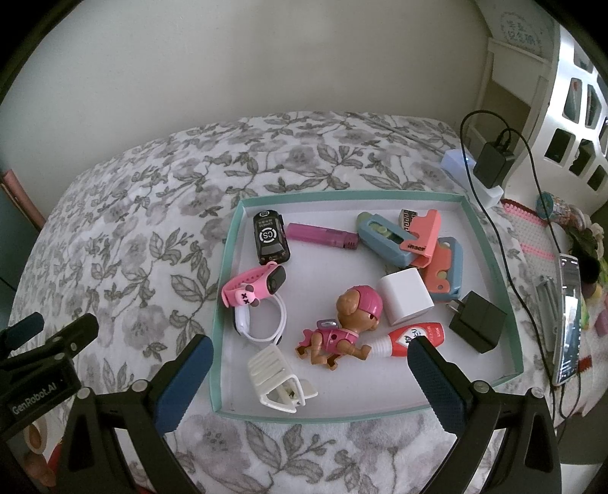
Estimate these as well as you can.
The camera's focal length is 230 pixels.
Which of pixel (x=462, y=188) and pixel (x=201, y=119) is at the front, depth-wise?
pixel (x=462, y=188)
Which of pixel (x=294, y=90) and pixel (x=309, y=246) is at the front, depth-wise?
pixel (x=309, y=246)
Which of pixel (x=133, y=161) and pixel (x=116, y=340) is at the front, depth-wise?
pixel (x=116, y=340)
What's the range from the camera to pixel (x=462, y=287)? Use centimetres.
about 21.9 centimeters
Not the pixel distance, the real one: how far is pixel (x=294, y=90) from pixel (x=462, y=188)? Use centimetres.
about 41.7 centimeters
